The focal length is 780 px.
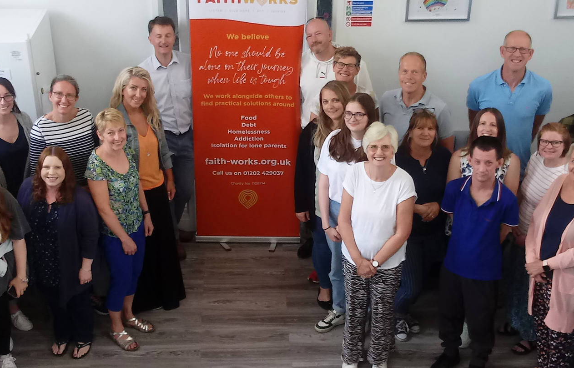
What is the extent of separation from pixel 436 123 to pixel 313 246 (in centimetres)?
119

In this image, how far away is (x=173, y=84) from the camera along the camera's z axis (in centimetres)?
520

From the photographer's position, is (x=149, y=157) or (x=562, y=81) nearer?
(x=149, y=157)

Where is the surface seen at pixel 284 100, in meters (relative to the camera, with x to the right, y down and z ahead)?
(-0.02, -0.57, 5.35)

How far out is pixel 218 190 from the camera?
5635 mm

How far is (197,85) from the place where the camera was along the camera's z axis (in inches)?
208

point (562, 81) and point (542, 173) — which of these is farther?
point (562, 81)

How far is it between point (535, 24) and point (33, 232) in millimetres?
3561

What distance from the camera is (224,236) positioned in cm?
582

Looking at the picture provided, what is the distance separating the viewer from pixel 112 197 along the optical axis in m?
4.23

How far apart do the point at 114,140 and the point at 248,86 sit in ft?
4.77

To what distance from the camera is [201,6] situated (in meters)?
5.09

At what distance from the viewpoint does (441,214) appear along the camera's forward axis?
4.60 meters

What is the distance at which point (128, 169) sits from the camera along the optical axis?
4253 millimetres

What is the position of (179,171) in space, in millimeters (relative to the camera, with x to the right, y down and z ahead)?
(-759, -90, 5422)

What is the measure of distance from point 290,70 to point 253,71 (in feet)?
0.83

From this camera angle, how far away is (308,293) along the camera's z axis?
5258 millimetres

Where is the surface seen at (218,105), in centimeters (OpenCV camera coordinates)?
(-48, -54, 535)

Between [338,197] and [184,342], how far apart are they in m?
1.36

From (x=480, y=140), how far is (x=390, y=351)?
4.65ft
